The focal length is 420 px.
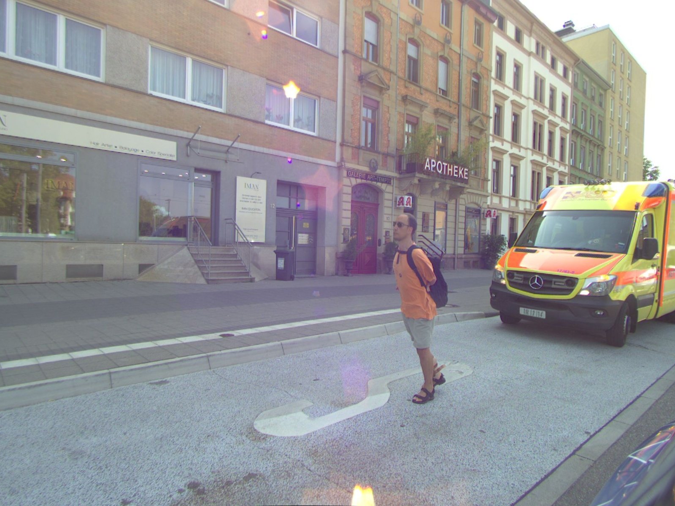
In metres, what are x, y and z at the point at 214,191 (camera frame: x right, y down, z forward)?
(-4.24, -2.02, 14.04)

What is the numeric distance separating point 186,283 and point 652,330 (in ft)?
34.1

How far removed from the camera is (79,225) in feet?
35.9

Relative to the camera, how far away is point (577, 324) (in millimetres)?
6815

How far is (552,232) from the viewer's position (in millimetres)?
8948

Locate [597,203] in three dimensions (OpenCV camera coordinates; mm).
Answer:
(4543, -842, 7744)

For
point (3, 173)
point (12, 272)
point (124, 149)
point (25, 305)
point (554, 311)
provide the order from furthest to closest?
point (3, 173) > point (124, 149) > point (12, 272) > point (25, 305) > point (554, 311)

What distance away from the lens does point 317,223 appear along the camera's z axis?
58.0ft

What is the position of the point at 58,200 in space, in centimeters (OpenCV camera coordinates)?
(-861, -157, 1225)

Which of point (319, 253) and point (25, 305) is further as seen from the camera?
point (319, 253)

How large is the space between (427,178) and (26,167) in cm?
1710

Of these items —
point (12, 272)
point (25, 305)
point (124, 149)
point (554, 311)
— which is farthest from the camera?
point (124, 149)

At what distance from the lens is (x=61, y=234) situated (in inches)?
429

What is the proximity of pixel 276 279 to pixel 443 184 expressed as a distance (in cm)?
1182

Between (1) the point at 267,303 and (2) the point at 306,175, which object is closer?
(1) the point at 267,303

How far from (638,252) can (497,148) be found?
21.9m

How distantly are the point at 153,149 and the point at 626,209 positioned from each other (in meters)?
11.7

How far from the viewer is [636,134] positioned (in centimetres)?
5004

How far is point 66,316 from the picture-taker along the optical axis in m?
6.43

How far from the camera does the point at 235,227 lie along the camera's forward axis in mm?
13792

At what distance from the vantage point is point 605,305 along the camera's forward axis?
646 centimetres

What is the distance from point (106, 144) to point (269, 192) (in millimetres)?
5712
